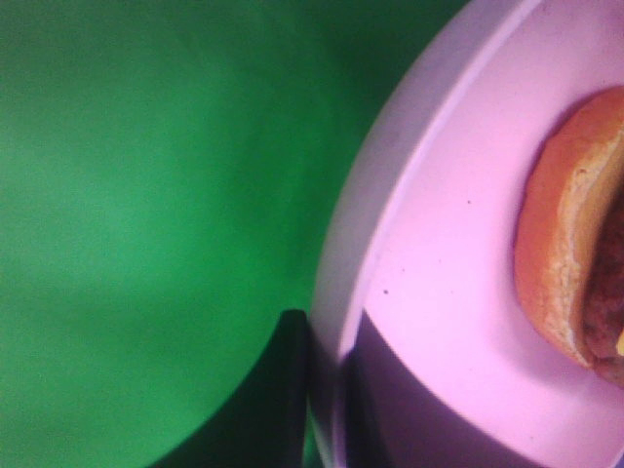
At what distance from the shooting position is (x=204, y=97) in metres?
0.19

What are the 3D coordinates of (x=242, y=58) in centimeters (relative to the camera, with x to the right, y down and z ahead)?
(-2.8, -6.2, 19.3)

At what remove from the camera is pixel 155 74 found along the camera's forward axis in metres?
0.17

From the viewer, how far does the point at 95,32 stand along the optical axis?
16.1cm

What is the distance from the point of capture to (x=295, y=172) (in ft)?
0.72

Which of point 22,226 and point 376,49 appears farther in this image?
point 376,49

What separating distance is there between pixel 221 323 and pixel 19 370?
0.08 metres

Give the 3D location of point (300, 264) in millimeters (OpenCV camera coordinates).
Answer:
(-6, 23, 234)

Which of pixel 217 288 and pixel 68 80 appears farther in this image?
pixel 217 288

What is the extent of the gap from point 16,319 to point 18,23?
95 millimetres

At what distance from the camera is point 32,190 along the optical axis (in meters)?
0.16

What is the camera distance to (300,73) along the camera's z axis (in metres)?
0.21

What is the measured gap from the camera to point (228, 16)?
18.5cm

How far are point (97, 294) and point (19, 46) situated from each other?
87 millimetres

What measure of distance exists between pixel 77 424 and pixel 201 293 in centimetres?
6.6

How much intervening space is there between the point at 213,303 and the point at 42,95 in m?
0.10

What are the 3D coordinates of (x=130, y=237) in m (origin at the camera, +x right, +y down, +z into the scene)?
(-0.068, 0.008, 0.183)

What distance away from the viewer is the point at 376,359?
0.09 m

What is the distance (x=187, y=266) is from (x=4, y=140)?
78mm

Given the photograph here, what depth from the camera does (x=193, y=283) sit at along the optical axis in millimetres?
203
